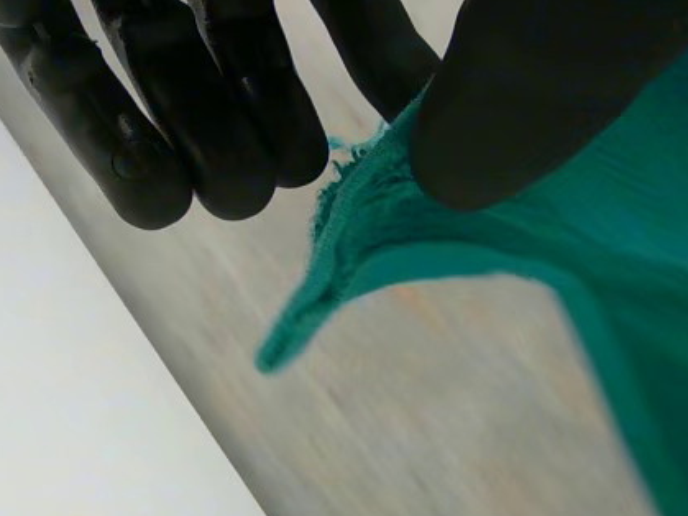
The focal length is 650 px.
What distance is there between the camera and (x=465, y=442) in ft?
1.80

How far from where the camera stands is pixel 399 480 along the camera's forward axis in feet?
1.92

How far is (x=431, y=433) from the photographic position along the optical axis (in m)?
0.56

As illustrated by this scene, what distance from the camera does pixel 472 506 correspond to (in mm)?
549
